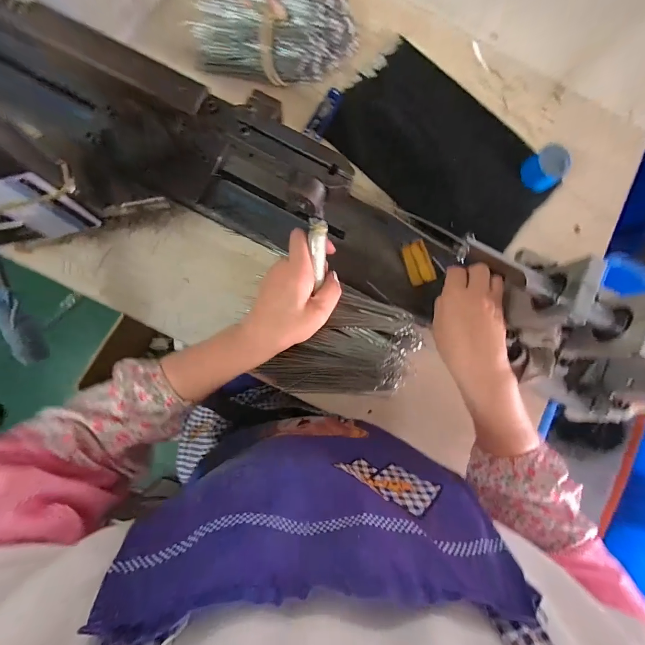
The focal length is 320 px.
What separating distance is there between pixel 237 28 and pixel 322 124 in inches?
6.01

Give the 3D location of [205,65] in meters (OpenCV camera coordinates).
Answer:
(-0.156, -0.344, 0.430)

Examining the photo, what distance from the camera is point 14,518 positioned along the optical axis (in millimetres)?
181

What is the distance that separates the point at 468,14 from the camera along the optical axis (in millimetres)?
474

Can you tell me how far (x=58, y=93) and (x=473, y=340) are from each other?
535 millimetres

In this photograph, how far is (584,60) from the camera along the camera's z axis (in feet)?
1.511

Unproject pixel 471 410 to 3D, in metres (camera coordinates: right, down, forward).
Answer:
(0.148, 0.087, 0.319)

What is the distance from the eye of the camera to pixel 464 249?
0.300m

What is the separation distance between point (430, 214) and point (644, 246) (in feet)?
3.555

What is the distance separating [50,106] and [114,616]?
1.574ft

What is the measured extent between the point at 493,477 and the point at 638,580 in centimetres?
64.4

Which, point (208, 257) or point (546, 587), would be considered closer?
point (546, 587)

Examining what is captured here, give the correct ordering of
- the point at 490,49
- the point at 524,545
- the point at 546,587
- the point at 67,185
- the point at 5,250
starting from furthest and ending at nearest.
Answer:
the point at 490,49 → the point at 5,250 → the point at 67,185 → the point at 524,545 → the point at 546,587

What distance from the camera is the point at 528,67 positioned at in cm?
49.0

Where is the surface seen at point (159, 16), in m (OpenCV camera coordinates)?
(-0.217, -0.409, 0.428)

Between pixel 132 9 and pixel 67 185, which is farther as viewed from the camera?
pixel 132 9

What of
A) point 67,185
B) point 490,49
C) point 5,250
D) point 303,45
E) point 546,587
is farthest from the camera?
point 490,49

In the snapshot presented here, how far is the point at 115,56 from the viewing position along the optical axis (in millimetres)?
272

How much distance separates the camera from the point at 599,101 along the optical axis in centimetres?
49.1

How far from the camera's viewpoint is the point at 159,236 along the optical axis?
0.417 m

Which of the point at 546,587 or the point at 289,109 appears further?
the point at 289,109

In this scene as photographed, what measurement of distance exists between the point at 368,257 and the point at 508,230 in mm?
215

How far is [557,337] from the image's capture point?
0.327 meters
